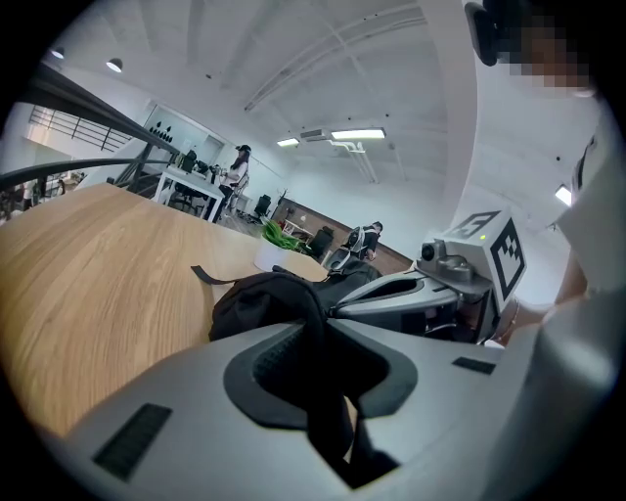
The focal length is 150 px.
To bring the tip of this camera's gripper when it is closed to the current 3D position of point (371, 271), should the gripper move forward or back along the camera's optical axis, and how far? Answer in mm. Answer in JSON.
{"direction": "forward", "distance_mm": 286}

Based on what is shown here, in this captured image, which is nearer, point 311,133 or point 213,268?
point 213,268

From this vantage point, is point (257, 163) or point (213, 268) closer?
point (213, 268)

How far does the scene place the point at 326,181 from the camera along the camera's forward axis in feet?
14.286

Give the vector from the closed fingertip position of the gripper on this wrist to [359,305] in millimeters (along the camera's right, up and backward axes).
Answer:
(32, 4, -10)

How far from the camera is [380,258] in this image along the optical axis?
3.036m

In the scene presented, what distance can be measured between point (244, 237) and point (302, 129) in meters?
4.600

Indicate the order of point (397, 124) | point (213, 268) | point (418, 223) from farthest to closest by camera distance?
point (418, 223), point (397, 124), point (213, 268)

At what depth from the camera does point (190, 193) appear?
225.1cm

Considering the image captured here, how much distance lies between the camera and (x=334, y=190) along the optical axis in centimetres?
410.5

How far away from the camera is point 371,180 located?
3.406 m

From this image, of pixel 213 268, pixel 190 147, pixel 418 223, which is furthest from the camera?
pixel 190 147

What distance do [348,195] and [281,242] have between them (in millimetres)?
3795

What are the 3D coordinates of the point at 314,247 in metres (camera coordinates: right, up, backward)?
(0.026, 0.046, -3.754)

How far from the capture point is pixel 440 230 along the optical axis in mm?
2182

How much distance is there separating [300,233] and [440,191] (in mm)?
3546

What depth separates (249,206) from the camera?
5.201m

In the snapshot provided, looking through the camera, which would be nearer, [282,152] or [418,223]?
[418,223]

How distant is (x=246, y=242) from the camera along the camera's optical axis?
0.616 m

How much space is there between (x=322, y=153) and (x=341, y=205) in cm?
191.0

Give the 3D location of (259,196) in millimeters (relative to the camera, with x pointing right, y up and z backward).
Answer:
(-2044, 2009, -5261)

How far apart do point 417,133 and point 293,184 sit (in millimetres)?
4238

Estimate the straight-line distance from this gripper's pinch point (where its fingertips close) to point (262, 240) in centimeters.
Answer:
37.5

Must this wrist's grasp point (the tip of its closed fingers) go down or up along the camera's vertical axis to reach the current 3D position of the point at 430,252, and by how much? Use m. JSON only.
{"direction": "up", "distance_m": 0.049}

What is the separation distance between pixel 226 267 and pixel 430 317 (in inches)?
16.24

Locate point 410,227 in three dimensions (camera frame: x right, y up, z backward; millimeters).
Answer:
(2018, 446, -2742)

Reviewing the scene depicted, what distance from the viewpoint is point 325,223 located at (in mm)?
4080
